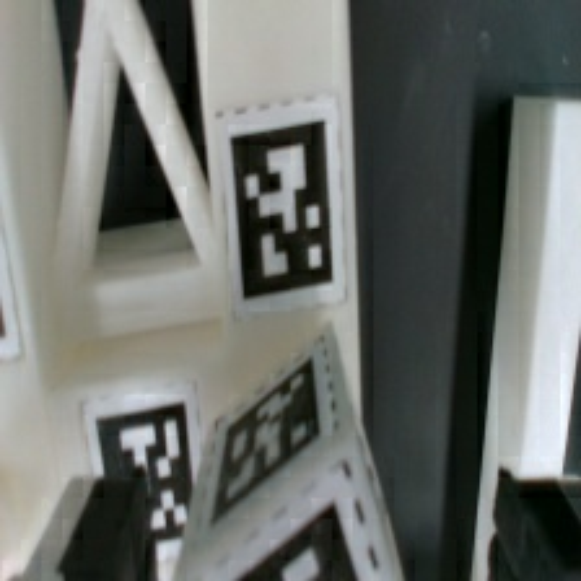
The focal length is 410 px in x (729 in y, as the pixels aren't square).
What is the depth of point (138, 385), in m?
0.091
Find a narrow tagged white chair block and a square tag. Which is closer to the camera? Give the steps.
Narrow tagged white chair block: at (540, 286), depth ≈ 16.8 cm
Square tag: at (281, 167), depth ≈ 8.6 cm
Depths: 8.6 < 16.8
Answer: square tag
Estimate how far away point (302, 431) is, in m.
0.070
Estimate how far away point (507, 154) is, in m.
0.189
